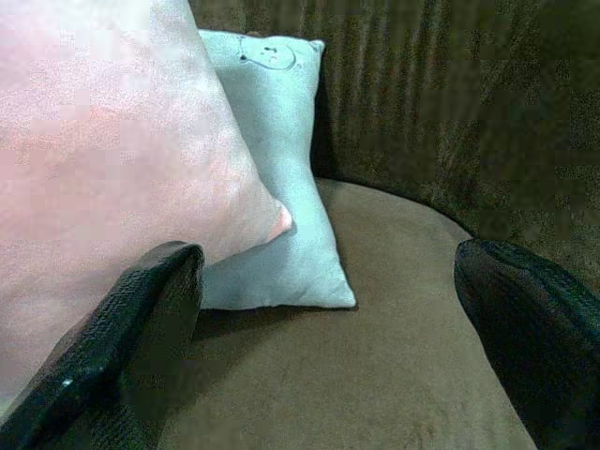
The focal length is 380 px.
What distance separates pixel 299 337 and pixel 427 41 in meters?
0.441

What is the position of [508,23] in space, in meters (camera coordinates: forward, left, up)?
(0.484, -0.270, 0.249)

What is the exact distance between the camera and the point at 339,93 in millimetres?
610

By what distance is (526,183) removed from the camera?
454mm

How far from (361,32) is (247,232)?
1.368 ft

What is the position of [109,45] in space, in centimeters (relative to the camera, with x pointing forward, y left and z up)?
(20.2, 9.8, 9.2)

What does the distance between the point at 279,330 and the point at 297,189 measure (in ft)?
0.518

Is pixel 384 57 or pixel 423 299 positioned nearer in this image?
pixel 423 299

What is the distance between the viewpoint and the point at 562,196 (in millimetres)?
405

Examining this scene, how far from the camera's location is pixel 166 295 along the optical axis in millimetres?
76

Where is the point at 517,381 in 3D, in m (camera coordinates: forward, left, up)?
(0.078, -0.046, -0.033)

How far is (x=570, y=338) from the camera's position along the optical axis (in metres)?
0.064

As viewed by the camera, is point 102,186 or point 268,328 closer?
point 102,186

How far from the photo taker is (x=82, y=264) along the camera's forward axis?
0.685ft

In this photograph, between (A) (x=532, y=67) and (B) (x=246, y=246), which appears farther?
(A) (x=532, y=67)

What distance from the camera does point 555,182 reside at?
41.4 centimetres

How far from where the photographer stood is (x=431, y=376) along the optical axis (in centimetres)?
38.7

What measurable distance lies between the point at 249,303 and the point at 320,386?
10.8cm

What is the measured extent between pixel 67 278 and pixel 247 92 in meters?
0.329

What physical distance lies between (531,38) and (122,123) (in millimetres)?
490

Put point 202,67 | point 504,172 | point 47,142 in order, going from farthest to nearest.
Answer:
point 504,172 → point 202,67 → point 47,142

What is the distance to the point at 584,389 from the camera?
0.202ft

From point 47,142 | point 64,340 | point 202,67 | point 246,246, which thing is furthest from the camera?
point 246,246
